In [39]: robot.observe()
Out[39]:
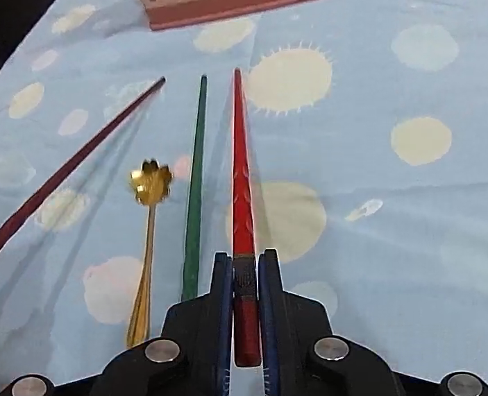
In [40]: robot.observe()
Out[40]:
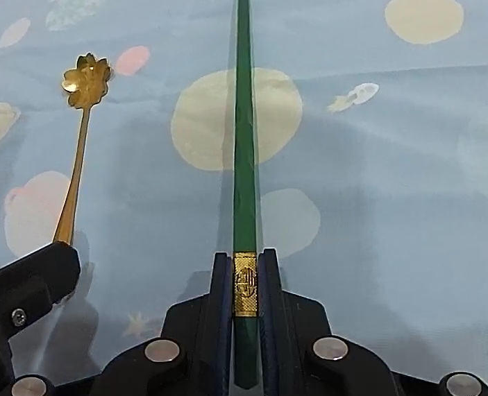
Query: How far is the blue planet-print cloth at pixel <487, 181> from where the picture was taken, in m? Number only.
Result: 0.127
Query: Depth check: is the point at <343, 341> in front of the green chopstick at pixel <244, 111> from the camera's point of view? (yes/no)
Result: Yes
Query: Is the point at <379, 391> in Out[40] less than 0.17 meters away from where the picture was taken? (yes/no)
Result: Yes
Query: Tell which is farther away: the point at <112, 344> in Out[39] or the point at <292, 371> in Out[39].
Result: point at <112, 344> in Out[39]
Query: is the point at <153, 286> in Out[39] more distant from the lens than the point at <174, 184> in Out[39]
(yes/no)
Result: No
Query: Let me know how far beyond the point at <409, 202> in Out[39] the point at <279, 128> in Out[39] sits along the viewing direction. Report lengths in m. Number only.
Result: 0.053
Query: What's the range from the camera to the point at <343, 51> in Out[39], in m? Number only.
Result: 0.283
